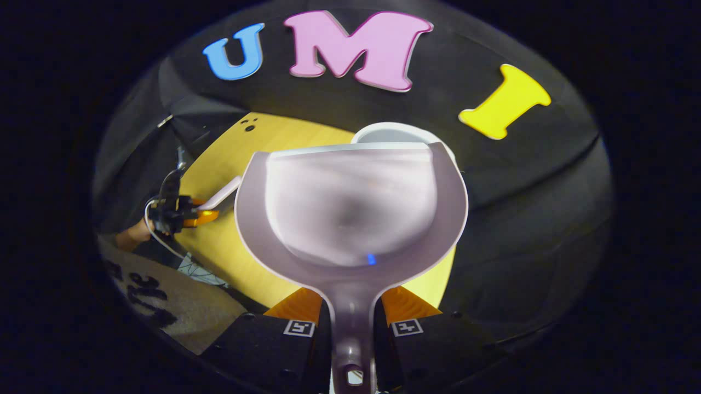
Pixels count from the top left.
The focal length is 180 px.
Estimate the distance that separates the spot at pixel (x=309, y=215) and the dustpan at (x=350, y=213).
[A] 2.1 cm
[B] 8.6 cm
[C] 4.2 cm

C

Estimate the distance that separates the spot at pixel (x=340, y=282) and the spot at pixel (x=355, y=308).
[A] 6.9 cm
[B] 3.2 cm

B

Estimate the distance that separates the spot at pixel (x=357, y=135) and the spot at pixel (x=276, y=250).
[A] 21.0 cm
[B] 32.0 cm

B

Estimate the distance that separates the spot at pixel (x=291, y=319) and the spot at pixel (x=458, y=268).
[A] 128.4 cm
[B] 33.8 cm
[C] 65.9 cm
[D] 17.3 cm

C

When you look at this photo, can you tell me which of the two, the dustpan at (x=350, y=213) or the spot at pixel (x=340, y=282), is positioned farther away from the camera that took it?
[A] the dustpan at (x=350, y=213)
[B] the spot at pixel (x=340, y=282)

A

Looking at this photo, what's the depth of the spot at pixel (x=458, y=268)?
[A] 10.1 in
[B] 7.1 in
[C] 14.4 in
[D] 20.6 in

D

